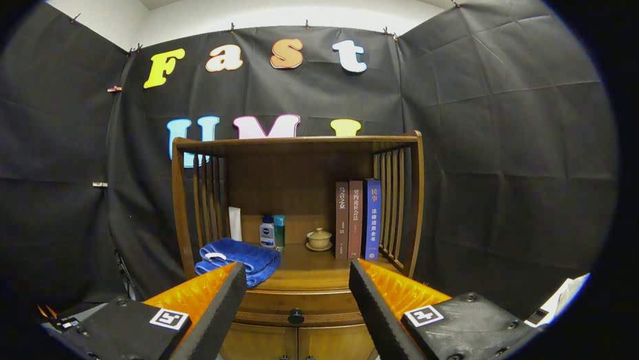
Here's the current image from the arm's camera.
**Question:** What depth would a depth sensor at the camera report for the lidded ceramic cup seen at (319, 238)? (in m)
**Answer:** 0.709 meters

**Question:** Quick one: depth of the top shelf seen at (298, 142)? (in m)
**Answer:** 0.469 meters

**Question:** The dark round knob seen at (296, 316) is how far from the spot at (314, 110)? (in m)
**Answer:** 1.058 meters

